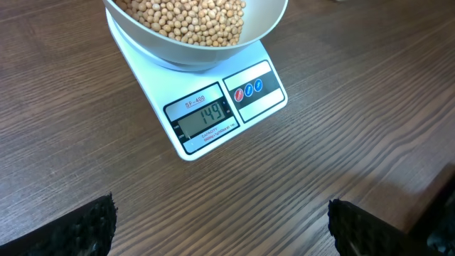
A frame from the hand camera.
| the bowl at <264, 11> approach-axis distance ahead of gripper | 18 cm |
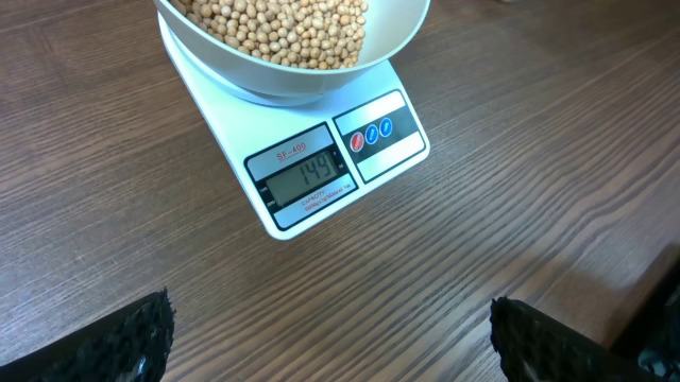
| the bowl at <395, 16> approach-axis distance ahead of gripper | 18 cm |
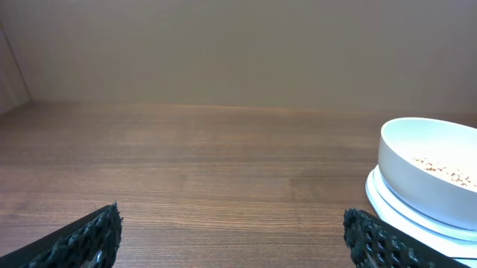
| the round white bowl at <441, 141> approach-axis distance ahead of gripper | 23 cm |
